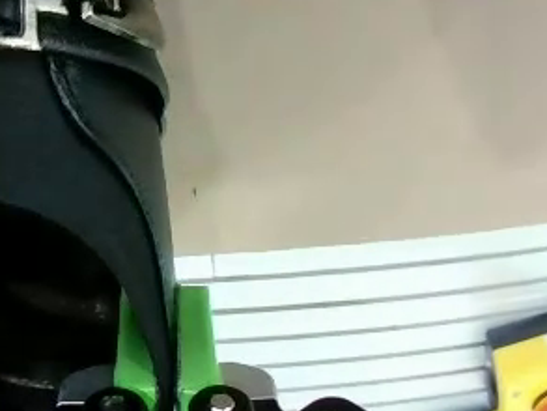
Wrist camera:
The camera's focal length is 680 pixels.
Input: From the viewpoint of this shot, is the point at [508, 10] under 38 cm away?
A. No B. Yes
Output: B
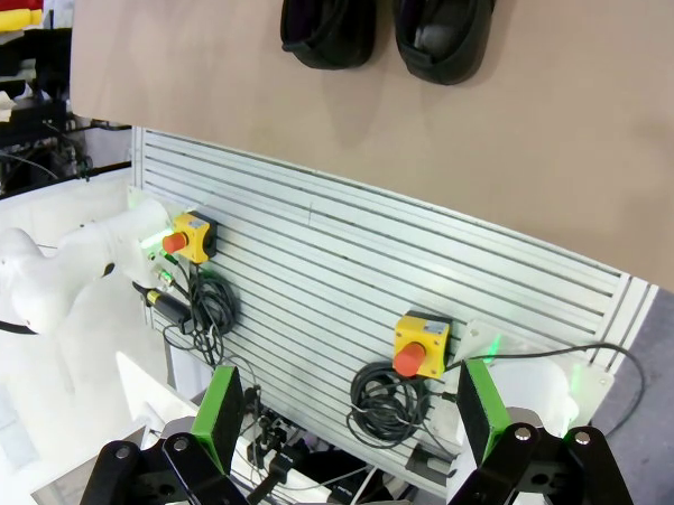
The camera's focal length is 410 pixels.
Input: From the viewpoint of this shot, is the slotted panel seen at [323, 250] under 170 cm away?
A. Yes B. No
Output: A
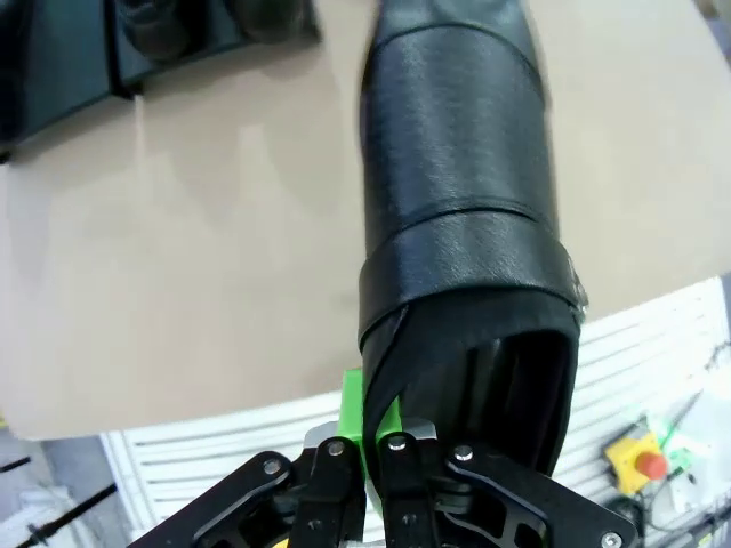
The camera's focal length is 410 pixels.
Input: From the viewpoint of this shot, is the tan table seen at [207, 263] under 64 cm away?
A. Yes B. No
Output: A
